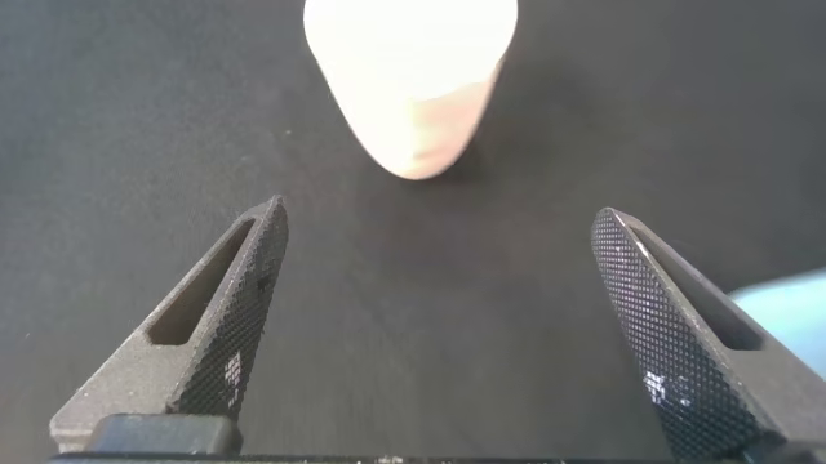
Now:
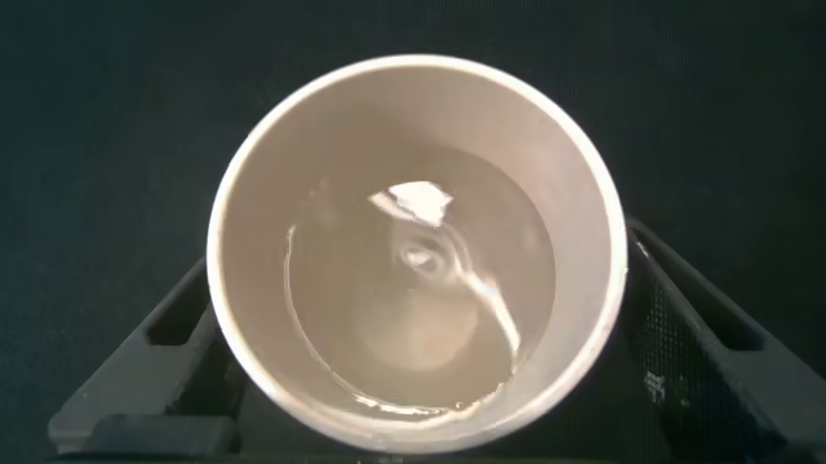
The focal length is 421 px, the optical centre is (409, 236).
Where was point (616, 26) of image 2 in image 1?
out of view
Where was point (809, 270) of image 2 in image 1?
[686, 103]
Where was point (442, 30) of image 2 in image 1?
out of view
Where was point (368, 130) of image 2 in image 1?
out of view
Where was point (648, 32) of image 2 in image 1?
out of view
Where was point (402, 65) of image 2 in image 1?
out of view
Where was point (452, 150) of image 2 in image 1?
out of view
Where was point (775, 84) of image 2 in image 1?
out of view
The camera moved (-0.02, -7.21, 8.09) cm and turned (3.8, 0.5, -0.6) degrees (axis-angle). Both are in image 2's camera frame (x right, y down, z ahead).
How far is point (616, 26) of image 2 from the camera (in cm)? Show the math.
Match in image 1: out of view, so can't triangulate
Depth by eye ≈ 20.5 cm
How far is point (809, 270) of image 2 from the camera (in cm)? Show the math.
Match in image 1: (686, 103)
Lens distortion: small
Without the rotation = (686, 103) rotated by (-3.8, -0.5, 0.6) degrees = (677, 137)
Disparity in y = 137 - 270 = -133 px
Pixels from centre = 137 - 236 = -99 px
Depth = (focal length * move down - pixels from centre * move ahead) / disparity = (421 * (-7.21) - (-99) * 8.09) / (-133) = (-3035.41 - (-800.91)) / (-133) = -2234.5 / (-133) = 16.8 cm
